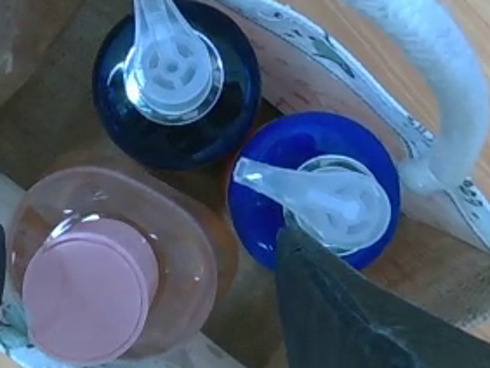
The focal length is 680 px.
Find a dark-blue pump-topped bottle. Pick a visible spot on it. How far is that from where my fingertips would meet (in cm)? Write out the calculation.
Where the fingertips would meet: at (137, 242), depth ≈ 14.9 cm
Dark-blue pump-topped bottle: at (178, 72), depth ≈ 17.3 cm
Forward = object depth − fingertip depth = 17.3 − 14.9 = 2.4 cm
Right of the fingertips ≈ 0.9 cm
Down from the fingertips ≈ -4.0 cm
Distance = √(forward² + right² + down²) = √(2.4² + 0.9² + (-4.0)²) = 4.8 cm
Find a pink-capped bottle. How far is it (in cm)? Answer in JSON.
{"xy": [124, 262], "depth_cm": 15.2}
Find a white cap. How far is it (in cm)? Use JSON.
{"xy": [336, 202], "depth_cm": 17.2}
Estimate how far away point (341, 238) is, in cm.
17.1
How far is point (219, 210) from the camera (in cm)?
23.3
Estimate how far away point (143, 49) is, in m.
0.17
